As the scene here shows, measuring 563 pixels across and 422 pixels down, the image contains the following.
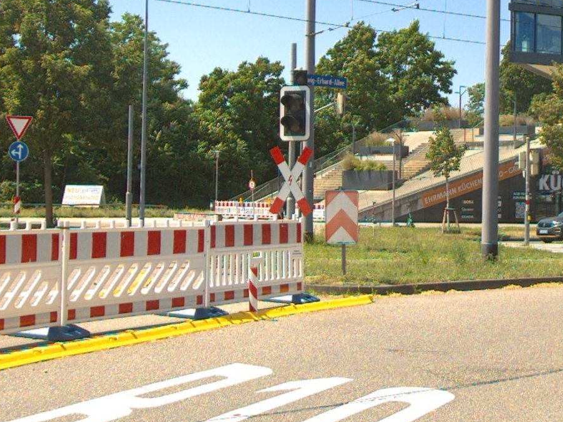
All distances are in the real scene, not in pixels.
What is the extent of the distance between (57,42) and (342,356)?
37.2 meters

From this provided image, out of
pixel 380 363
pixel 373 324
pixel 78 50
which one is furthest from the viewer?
pixel 78 50

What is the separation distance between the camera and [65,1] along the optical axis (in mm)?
45023

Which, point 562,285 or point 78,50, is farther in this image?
point 78,50

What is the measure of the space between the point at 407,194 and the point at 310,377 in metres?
55.5

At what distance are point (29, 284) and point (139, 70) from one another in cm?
3221

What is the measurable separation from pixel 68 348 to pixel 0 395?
1.85 metres

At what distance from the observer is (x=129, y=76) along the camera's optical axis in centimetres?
4549

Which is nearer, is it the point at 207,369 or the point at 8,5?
the point at 207,369

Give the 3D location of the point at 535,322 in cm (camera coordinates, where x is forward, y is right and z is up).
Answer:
(1201, 306, -128)

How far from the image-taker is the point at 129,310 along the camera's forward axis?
10.7m

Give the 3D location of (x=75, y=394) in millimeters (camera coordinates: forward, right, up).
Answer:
(7238, -1452, -1237)

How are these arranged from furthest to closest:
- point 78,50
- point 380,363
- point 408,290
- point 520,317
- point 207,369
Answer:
point 78,50
point 408,290
point 520,317
point 380,363
point 207,369

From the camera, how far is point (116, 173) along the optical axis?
255 ft

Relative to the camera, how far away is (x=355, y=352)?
380 inches

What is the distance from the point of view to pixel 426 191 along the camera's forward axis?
62.6 meters

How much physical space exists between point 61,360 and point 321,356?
2.33m

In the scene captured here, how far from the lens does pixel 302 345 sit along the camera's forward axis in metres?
9.91

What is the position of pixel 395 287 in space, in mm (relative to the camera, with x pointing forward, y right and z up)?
(14806, 1681, -1078)

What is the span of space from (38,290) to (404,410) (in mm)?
8118

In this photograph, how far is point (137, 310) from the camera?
10.9 m

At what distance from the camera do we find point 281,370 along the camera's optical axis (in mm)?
8497

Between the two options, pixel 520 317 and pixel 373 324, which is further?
pixel 520 317
